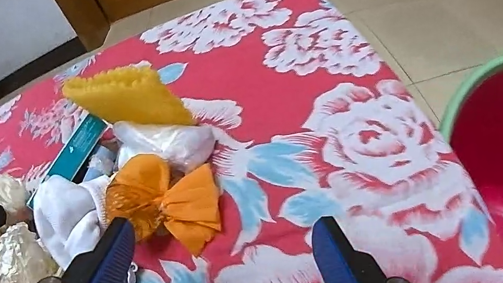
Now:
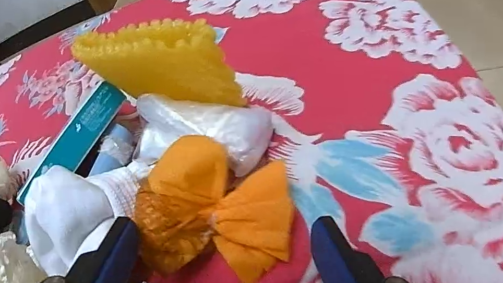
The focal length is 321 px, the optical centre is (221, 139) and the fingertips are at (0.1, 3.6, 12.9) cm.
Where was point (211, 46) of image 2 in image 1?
[157, 84]
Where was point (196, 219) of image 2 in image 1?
[149, 204]
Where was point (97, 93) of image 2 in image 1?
[84, 123]
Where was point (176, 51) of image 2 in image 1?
[134, 89]
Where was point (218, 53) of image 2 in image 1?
[165, 88]
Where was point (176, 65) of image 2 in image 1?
[138, 98]
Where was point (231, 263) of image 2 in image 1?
[180, 238]
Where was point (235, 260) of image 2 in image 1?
[183, 236]
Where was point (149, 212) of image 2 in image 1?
[116, 196]
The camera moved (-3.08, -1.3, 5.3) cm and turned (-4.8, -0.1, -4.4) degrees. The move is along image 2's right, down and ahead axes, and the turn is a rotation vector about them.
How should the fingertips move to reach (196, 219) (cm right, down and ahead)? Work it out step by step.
Match in image 1: (149, 204)
Lens distortion: small
With the camera's turn undone = (149, 204) rotated by (4.8, 0.1, 4.4) degrees = (147, 171)
Shift in x = 147 - 196 = -49 px
Pixels from centre = 147 - 221 = -74 px
Depth = (focal length * move right - pixels from centre * move ahead) / shift = (321 * (-3.08) - (-74) * 5.3) / (-49) = (-988.68 - (-392.2)) / (-49) = -596.48 / (-49) = 12.2 cm
Right of the camera = (x - centre x) * depth / focal length = (196 - 221) * 12.2 / 321 = -1.0 cm
Down from the camera = (y - centre y) * depth / focal length = (219 - 139) * 12.2 / 321 = 3.0 cm
From the fingertips = (right, down, depth) - fingertips = (-1.0, 3.0, 12.2) - (0.1, 3.6, 12.9) = (-1.1, -0.6, -0.7) cm
Between the fingers? yes
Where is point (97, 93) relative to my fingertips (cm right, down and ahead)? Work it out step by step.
Match in image 1: (84, 123)
Lens distortion: too large to triangulate
Estimated depth ~ 17.8 cm
Right of the camera ~ -7.3 cm
Down from the camera ~ -2.7 cm
From the fingertips = (right, down, depth) - fingertips = (-7.3, -2.7, 17.8) - (0.1, 3.6, 12.9) = (-7.4, -6.3, 4.9) cm
Between the fingers? no
